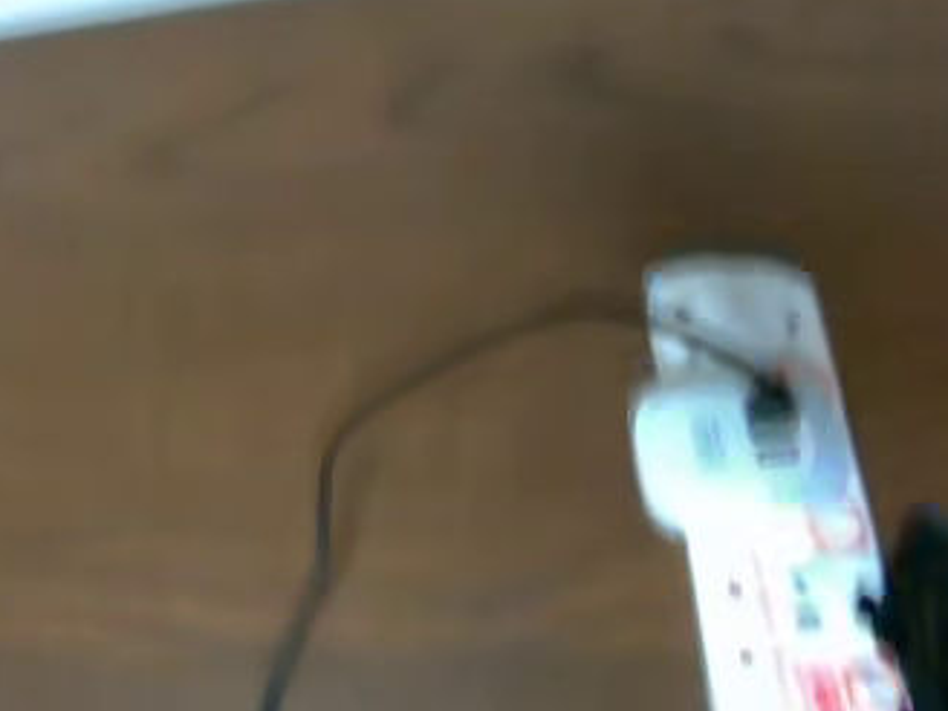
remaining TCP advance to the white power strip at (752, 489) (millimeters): 184
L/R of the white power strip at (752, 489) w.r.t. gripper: right
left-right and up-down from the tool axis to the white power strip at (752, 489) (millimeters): right by 125 and down by 122
